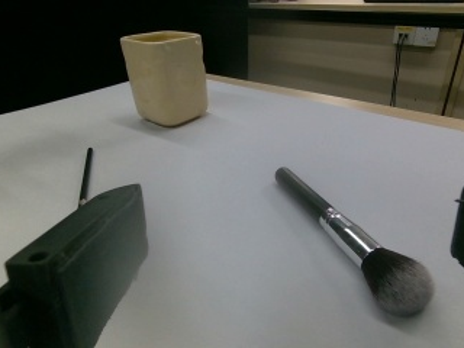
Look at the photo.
Suppose the cream square cup gets towed away from the wall socket. Which side of the cream square cup is at the back, left or right?
Right
If this photo were rotated 180 degrees, which side would the wall socket be on, right or left?
Left
In a depth image where larger numbers mean farther from the camera, which would have the larger value, the cream square cup or the wall socket?
The wall socket
Raising the minimum range of a depth filter until one of the wall socket or the cream square cup is dropped, which goes first?
The cream square cup
